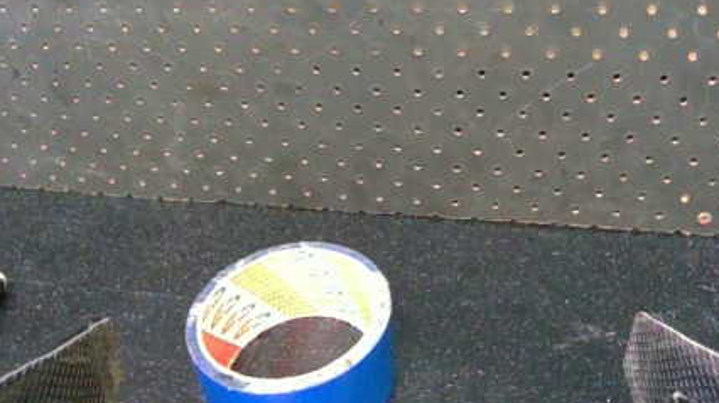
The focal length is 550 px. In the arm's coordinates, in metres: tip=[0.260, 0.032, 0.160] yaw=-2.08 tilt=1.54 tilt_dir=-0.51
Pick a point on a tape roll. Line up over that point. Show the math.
Tape roll: pixel (287, 326)
Spot straight below the gripper: below the image
Error right in the image: about -0.056 m
Error up in the image: about 0.144 m
Image right, in the arm's axes = (cos(yaw), sin(yaw)) = (cos(-2.08), sin(-2.08)) = (-0.487, -0.873)
Image up, in the arm's axes = (-sin(yaw), cos(yaw)) = (0.873, -0.487)
Move = error right * image right + error up * image up = -0.056 * (-0.487, -0.873) + 0.144 * (0.873, -0.487) = (0.153, -0.021) m
Goal = tip + move = (0.260, 0.032) + (0.153, -0.021) = (0.413, 0.011) m
Distance to move = sqrt(0.153^2 + (-0.021)^2) = 0.154 m
Lined up before moving (within 0.02 m)? 0.154 >= 0.02, so no
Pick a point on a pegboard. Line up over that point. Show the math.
Pegboard: pixel (573, 37)
Spot straight below the gripper: below the image
Error right in the image: about 0.108 m
Error up in the image: about 0.235 m
Image right, in the arm's axes = (cos(yaw), sin(yaw)) = (cos(-2.08), sin(-2.08)) = (-0.487, -0.873)
Image up, in the arm's axes = (-sin(yaw), cos(yaw)) = (0.873, -0.487)
Move = error right * image right + error up * image up = 0.108 * (-0.487, -0.873) + 0.235 * (0.873, -0.487) = (0.153, -0.209) m
Goal = tip + move = (0.260, 0.032) + (0.153, -0.209) = (0.413, -0.177) m
Distance to move = sqrt(0.153^2 + (-0.209)^2) = 0.259 m
Lined up before moving (within 0.02 m)? 0.259 >= 0.02, so no
